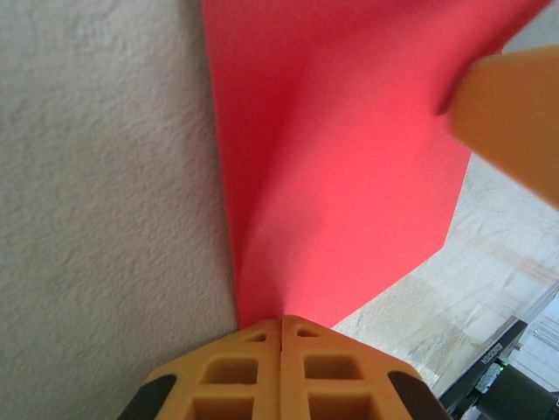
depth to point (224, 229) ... 6.7 cm
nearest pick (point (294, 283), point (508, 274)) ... point (294, 283)
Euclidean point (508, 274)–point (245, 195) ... 27.4 cm
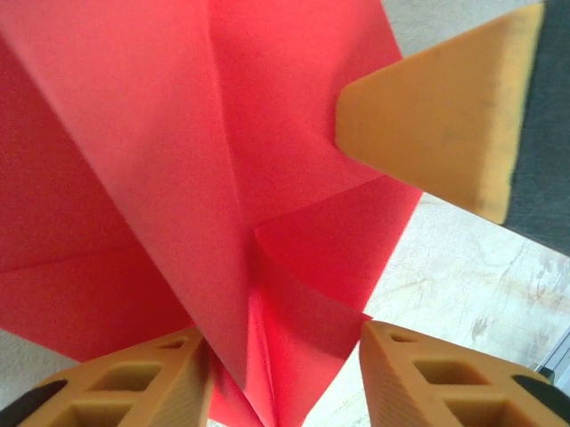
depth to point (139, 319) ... 9.3 cm
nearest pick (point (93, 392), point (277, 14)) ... point (93, 392)
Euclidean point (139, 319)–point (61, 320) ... 1.8 cm
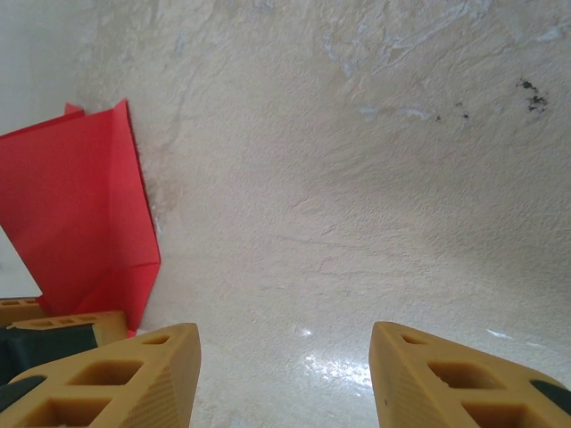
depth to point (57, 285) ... 22.3 cm
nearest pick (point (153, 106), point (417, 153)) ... point (417, 153)
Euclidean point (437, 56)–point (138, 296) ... 20.8 cm
